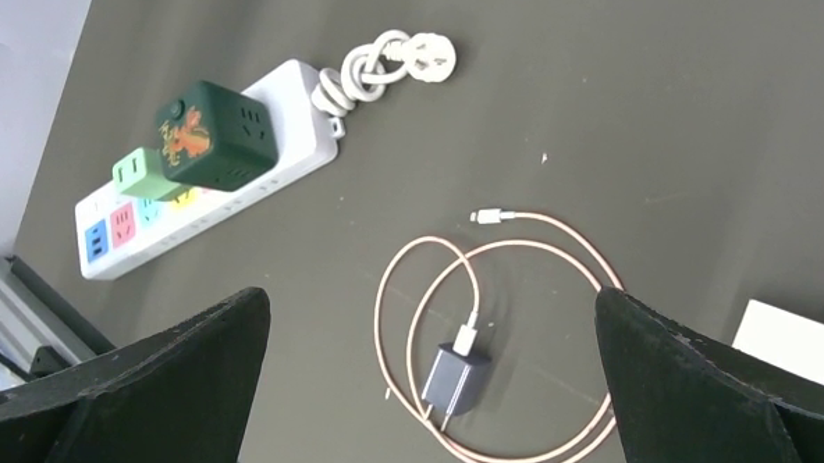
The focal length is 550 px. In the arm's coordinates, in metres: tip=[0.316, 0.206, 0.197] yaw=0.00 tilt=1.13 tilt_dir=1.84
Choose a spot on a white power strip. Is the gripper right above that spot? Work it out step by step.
White power strip: at (125, 231)
Spot straight below the gripper: (590, 313)
Gap right in the picture ≈ -0.400 m
Gap up in the picture ≈ 0.074 m
Picture right, in the arm's axes = (cos(yaw), sin(yaw)) = (cos(0.00), sin(0.00)) = (1.000, 0.000)
Picture up, in the arm's axes = (-sin(yaw), cos(yaw)) = (0.000, 1.000)
Move = gap right · picture right + gap up · picture up = -0.400 · (1.000, 0.000) + 0.074 · (0.000, 1.000) = (-0.400, 0.074) m
Goal = tip + move = (0.316, 0.206) + (-0.400, 0.074) = (-0.084, 0.280) m
Length of the move = √((-0.400)² + 0.074²) = 0.407 m
Lined up (within 0.02 m)? 0.407 ≥ 0.02, so no
